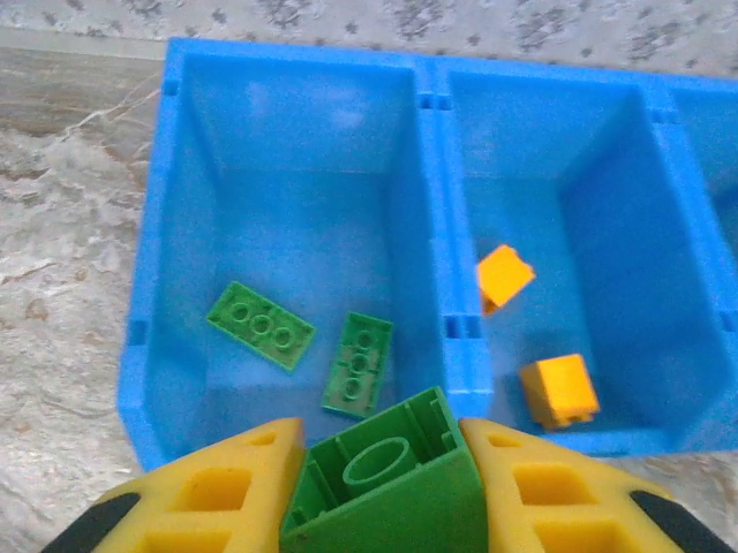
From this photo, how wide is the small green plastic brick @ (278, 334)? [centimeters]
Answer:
Approximately 3.2 cm.
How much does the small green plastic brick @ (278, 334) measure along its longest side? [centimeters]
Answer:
Approximately 6.5 cm.
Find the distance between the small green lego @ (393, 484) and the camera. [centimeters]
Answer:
Approximately 6.5 cm.
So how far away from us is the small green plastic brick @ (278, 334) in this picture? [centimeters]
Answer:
Approximately 29.4 cm.
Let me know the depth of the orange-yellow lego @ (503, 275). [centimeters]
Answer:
Approximately 31.8 cm.
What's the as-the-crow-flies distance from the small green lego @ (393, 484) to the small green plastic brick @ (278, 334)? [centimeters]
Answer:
Approximately 23.8 cm.
